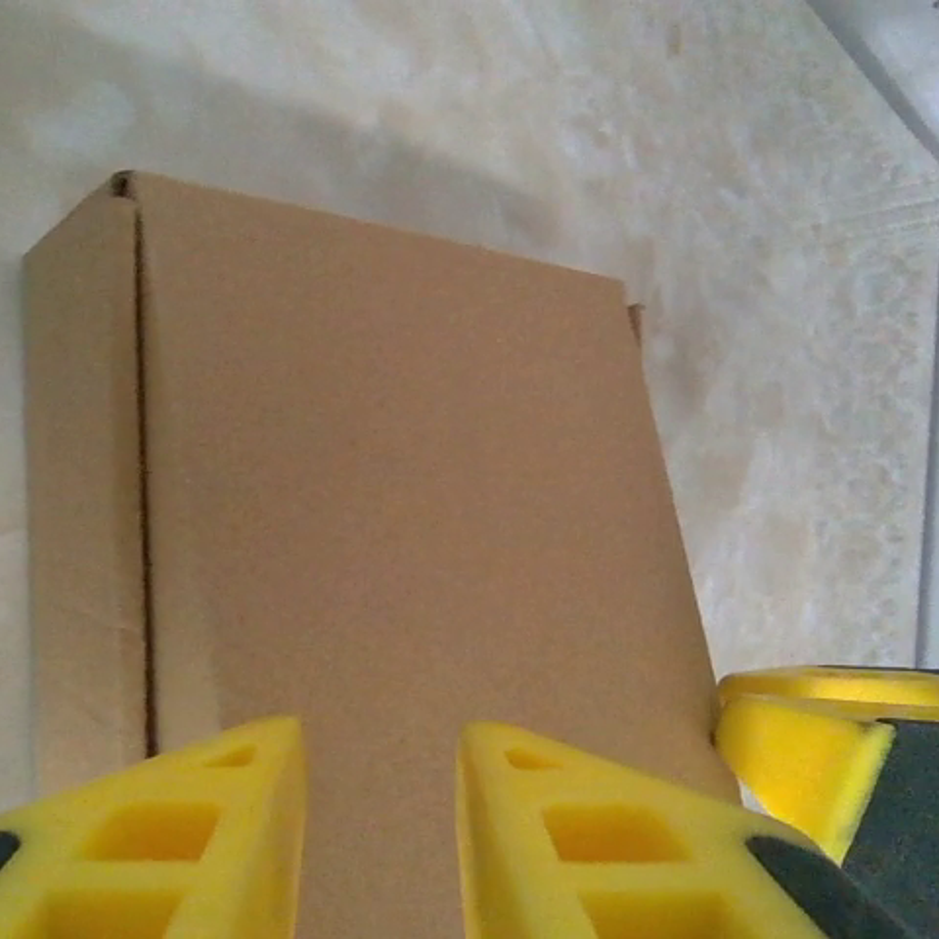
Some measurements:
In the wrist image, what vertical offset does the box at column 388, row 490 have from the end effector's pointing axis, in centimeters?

0.4 up

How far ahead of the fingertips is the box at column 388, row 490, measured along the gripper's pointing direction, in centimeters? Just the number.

6.4

